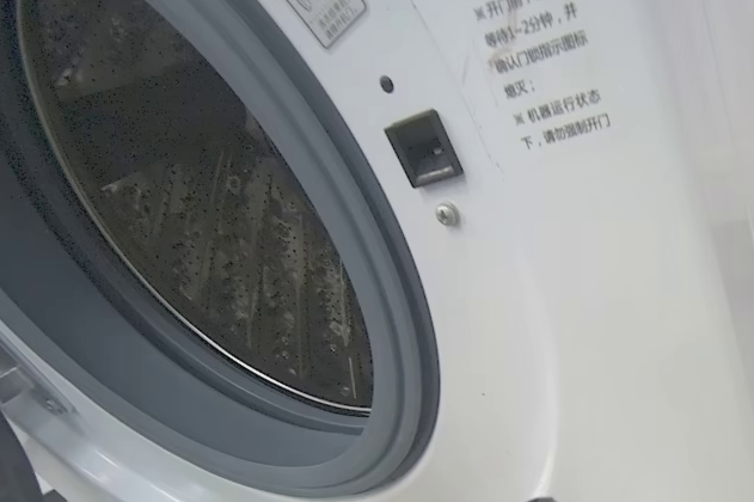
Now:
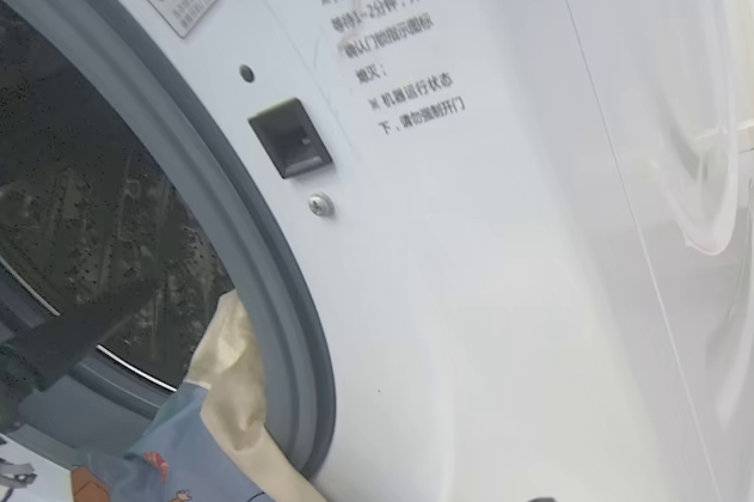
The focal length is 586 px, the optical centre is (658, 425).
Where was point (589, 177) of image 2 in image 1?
[720, 193]
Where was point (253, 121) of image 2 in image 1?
[389, 130]
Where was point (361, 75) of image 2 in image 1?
[509, 91]
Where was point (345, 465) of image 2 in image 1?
[445, 464]
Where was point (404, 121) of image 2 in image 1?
[547, 136]
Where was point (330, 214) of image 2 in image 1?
[456, 223]
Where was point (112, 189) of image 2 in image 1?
[214, 184]
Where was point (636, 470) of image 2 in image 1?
[740, 485]
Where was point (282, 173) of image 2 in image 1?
[412, 182]
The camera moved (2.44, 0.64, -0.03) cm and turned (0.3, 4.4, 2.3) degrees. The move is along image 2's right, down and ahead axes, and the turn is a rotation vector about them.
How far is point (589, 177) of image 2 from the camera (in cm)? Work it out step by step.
Match in image 1: (720, 193)
Lens distortion: small
Without the rotation = (720, 193) rotated by (-0.3, -4.4, -2.3) degrees = (665, 196)
Shift in x = 665 − 589 = 76 px
Pixels from centre = 665 − 658 = 7 px
Depth = (focal length × move right − pixels from centre × move ahead) / shift = (586 × 2.44 − 7 × (-0.03)) / 76 = (1429.84 − (-0.21)) / 76 = 1430.05 / 76 = 18.8 cm
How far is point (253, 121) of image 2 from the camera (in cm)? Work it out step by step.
Match in image 1: (389, 130)
Lens distortion: too large to triangulate
Depth by eye ≈ 18.8 cm
